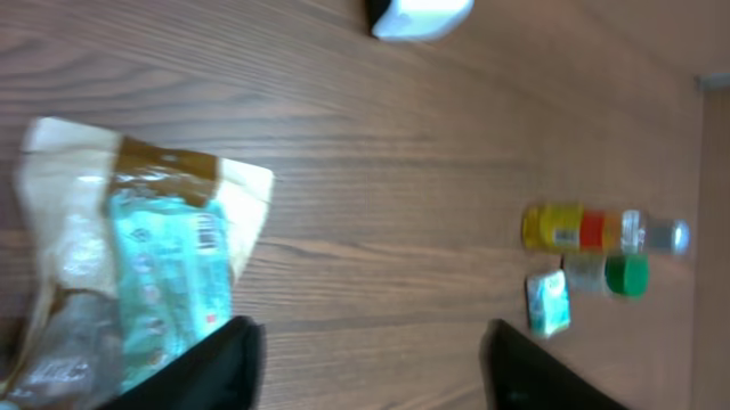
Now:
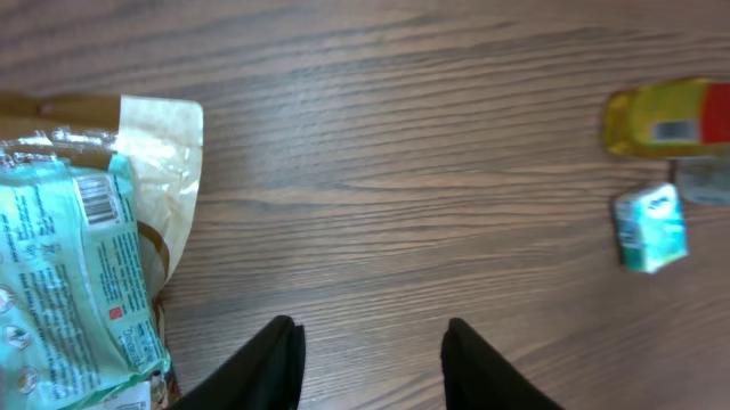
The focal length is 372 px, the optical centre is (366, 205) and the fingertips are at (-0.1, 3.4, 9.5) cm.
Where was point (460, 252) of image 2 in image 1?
[426, 305]
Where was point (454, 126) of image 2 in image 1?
[431, 213]
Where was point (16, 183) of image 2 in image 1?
[160, 212]
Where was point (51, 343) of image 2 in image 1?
[178, 333]
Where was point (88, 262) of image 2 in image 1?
[198, 277]
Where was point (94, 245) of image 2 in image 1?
[201, 265]
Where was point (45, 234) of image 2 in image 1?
[176, 252]
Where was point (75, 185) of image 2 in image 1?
[194, 218]
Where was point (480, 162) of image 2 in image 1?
[445, 240]
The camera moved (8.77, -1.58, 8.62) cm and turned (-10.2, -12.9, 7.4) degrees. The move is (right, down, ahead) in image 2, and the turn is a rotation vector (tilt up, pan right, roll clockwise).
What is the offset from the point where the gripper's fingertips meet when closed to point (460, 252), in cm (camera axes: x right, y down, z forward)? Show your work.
In image 1: (426, 305)
Lens distortion: small
Corrected for the turn = (426, 305) rotated by (10.2, 12.9, -7.4) degrees = (522, 226)
Parallax in x = 522 - 460 = 62 px
Pixels from centre = 522 - 366 = 156 px
Depth = (focal length * move right - pixels from centre * move ahead) / parallax = (372 * 8.77 - 156 * 8.62) / 62 = (3262.44 - 1344.72) / 62 = 1917.72 / 62 = 30.9 cm
Right of the camera = (x - centre x) * depth / focal length = (460 - 366) * 30.9 / 372 = 7.8 cm
Down from the camera = (y - centre y) * depth / focal length = (252 - 205) * 30.9 / 372 = 3.9 cm
From the fingertips = (right, down, depth) - fingertips = (7.8, 3.9, 30.9) - (-0.1, 3.4, 9.5) = (7.9, 0.5, 21.4) cm
Would the fingertips close on that exact spot? no
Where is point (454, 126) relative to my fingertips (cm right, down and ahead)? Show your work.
In image 1: (431, 213)
Lens distortion: small
Corrected for the turn = (431, 213) rotated by (10.2, 12.9, -7.4) degrees = (520, 129)
Parallax in x = 520 - 454 = 66 px
Pixels from centre = 520 - 366 = 154 px
Depth = (focal length * move right - pixels from centre * move ahead) / parallax = (372 * 8.77 - 154 * 8.62) / 66 = (3262.44 - 1327.48) / 66 = 1934.96 / 66 = 29.3 cm
Right of the camera = (x - centre x) * depth / focal length = (454 - 366) * 29.3 / 372 = 6.9 cm
Down from the camera = (y - centre y) * depth / focal length = (126 - 205) * 29.3 / 372 = -6.2 cm
From the fingertips = (right, down, depth) - fingertips = (6.9, -6.2, 29.3) - (-0.1, 3.4, 9.5) = (7.0, -9.6, 19.8) cm
Would the fingertips close on that exact spot? no
